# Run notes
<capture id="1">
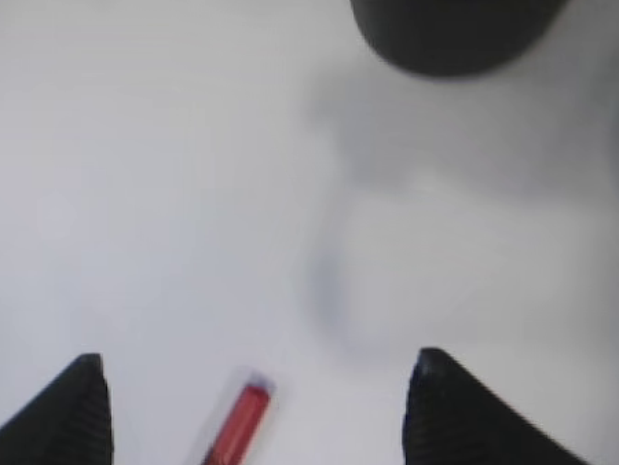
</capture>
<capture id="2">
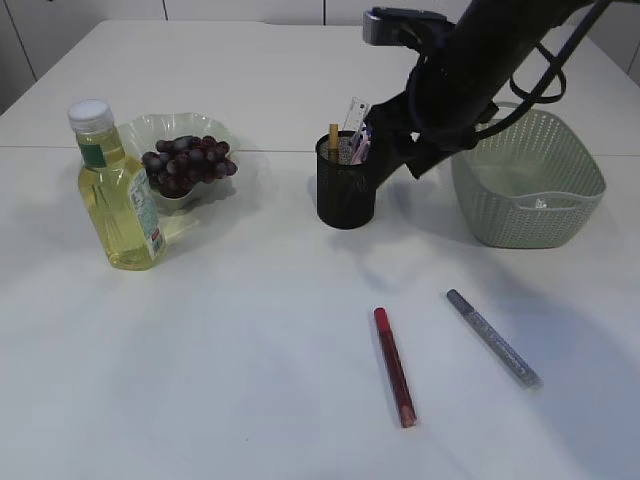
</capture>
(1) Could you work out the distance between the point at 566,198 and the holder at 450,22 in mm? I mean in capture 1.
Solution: around 107 mm
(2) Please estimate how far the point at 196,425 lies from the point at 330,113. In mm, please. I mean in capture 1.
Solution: around 140 mm
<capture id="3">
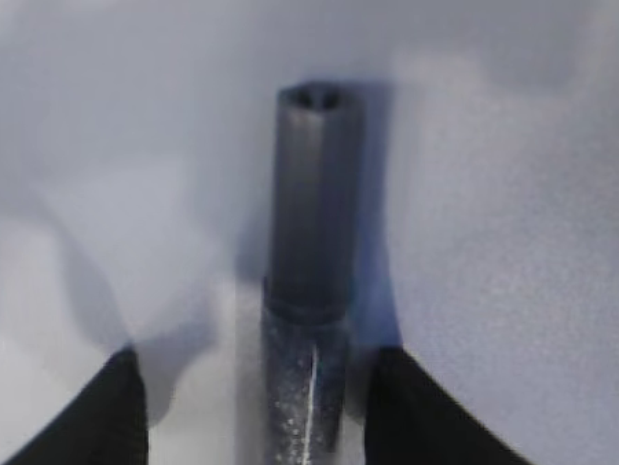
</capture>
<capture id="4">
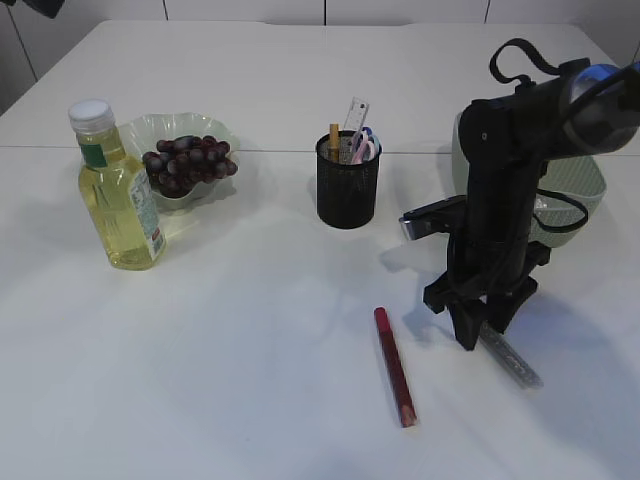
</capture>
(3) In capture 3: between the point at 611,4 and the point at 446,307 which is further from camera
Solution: the point at 446,307
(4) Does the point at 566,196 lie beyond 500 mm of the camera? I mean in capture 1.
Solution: no
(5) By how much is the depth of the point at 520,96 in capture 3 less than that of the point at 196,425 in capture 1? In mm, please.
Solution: 183 mm
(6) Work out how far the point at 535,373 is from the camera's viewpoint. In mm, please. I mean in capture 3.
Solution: around 121 mm
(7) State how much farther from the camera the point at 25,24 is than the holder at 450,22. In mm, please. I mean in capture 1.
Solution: around 119 mm
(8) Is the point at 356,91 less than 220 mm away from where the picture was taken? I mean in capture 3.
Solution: yes
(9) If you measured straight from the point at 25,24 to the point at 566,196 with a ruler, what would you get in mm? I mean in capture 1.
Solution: around 240 mm
